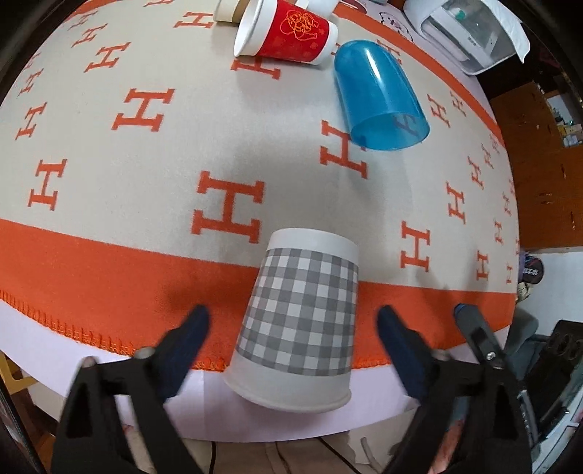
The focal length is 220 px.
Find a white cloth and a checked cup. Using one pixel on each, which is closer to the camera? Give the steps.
White cloth: pixel (204, 412), depth: about 13.1 cm
Checked cup: pixel (302, 317), depth: about 9.4 cm
Depths: 9.4 < 13.1
Closer to the camera: checked cup
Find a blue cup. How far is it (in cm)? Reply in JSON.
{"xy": [379, 98], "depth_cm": 12.8}
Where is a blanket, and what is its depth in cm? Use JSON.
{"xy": [109, 276], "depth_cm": 11.6}
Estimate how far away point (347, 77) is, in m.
0.147
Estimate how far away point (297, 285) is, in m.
0.100
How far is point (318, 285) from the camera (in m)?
0.099
